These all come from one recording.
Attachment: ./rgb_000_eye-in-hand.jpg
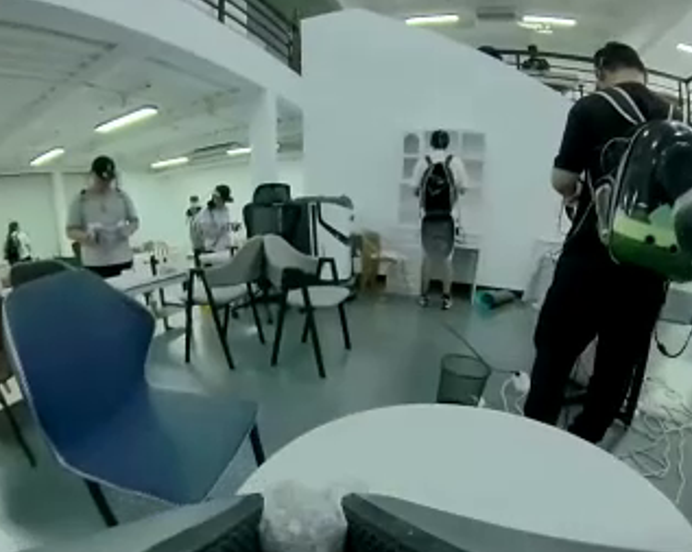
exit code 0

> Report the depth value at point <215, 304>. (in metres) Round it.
2.0 m
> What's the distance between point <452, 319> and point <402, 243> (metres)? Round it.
1.5 m
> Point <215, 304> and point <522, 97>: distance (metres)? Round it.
4.5 m
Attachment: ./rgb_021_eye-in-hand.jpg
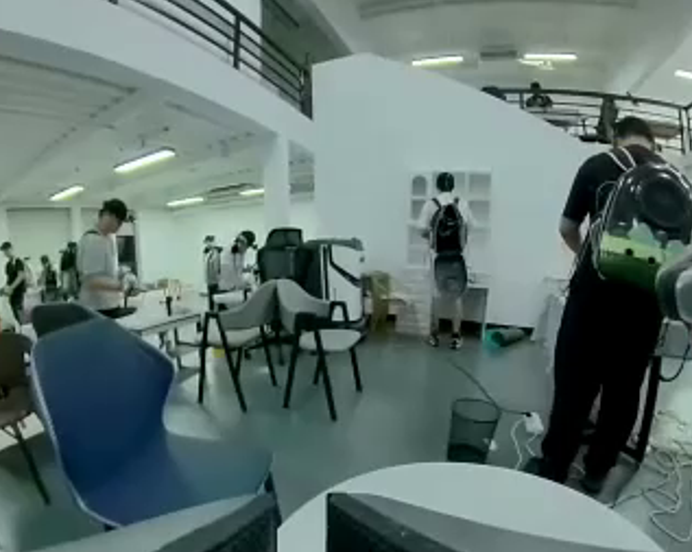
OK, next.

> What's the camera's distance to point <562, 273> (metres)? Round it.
4.1 m
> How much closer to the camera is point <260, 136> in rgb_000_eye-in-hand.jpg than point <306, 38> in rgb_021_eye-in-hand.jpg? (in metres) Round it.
2.9 m
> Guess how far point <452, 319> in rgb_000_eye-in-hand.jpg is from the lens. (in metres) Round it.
3.3 m
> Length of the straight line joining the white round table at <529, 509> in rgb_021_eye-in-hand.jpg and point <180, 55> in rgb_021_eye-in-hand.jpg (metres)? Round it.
3.7 m
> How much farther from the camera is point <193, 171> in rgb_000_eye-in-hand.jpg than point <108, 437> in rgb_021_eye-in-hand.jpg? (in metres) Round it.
6.9 m
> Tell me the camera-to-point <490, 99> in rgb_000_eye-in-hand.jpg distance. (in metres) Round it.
4.0 m
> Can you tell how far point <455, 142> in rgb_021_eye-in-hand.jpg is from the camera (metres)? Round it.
4.4 m
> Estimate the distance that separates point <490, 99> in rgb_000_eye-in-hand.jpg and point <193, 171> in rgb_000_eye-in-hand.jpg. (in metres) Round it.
6.6 m
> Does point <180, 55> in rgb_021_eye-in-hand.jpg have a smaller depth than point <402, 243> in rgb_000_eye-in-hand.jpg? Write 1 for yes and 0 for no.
1
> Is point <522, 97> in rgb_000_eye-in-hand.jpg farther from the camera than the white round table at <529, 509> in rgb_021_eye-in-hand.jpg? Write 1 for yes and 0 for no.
1
